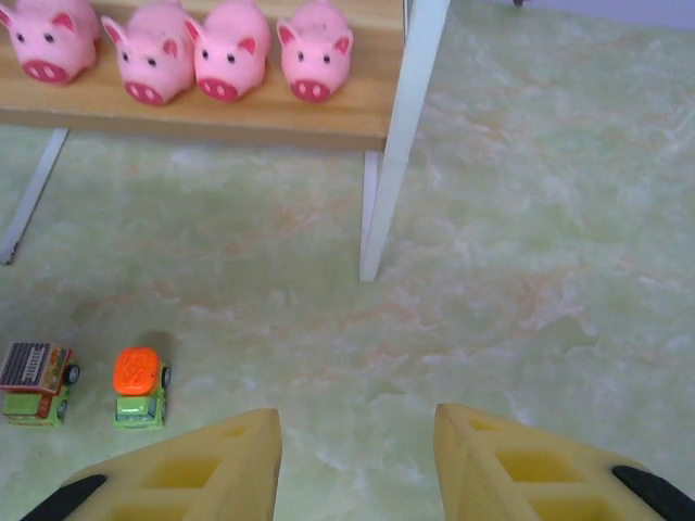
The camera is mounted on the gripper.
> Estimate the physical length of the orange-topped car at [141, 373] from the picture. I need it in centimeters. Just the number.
5
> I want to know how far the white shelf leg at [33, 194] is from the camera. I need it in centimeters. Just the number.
35
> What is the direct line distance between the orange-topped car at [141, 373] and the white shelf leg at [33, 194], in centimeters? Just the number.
20
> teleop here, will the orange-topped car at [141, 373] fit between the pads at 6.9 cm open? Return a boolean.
true
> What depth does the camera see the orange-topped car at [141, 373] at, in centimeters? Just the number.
26
